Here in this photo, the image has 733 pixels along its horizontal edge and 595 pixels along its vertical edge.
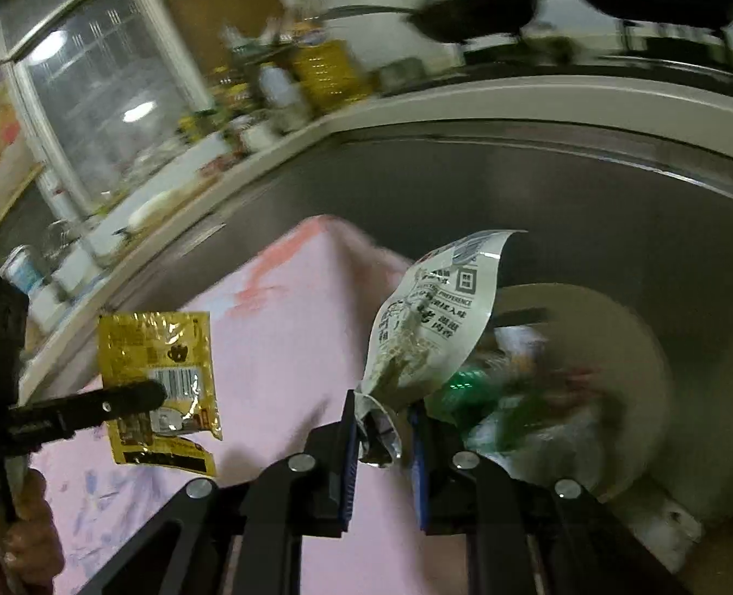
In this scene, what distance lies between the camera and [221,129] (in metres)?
1.062

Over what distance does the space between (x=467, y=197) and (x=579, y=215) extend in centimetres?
21.1

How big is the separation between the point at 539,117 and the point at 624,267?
0.201 meters

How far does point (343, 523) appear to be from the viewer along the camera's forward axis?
6.5 centimetres

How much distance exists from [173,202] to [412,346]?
3.714 feet

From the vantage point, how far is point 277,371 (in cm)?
29.1

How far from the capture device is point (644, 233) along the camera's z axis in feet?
0.854

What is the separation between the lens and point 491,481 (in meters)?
0.068

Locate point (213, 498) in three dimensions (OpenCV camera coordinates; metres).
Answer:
(-0.037, 0.046, 0.062)

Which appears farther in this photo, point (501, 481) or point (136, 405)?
point (136, 405)

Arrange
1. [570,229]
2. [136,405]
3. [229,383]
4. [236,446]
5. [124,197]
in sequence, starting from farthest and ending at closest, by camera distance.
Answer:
[124,197]
[570,229]
[229,383]
[236,446]
[136,405]

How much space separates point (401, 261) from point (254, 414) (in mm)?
362

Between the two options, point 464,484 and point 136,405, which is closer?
point 464,484

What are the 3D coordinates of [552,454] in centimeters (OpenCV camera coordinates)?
(9.2, 7.7, 13.3)

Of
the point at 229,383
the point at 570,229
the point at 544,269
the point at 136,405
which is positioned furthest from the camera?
the point at 544,269

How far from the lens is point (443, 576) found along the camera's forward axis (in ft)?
0.414

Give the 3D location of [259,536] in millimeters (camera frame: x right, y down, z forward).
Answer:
(-23, 49, 54)

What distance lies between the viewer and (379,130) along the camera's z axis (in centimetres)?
62.9

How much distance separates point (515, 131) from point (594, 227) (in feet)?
0.501

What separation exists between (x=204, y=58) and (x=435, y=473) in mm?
1522

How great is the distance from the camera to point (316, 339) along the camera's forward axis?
0.295 meters

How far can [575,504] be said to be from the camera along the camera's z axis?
0.056 meters

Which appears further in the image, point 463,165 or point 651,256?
point 463,165
